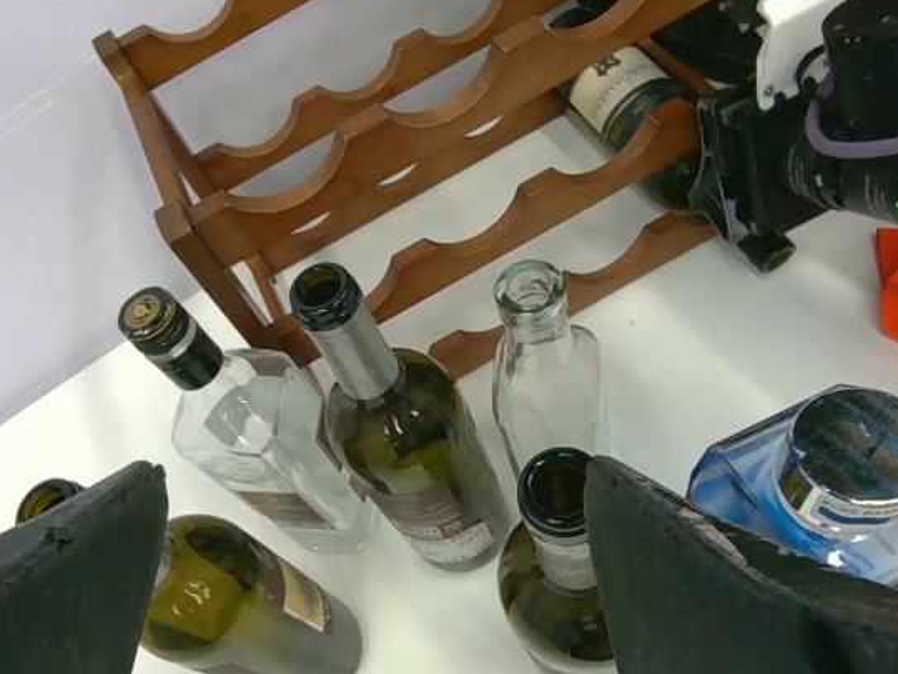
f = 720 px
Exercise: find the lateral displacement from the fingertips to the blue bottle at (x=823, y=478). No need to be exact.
right 115 mm
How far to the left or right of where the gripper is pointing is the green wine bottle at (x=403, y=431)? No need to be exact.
right 13 mm
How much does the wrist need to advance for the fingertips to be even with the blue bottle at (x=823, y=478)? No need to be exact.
16 mm
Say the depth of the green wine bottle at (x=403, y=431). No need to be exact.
354 mm
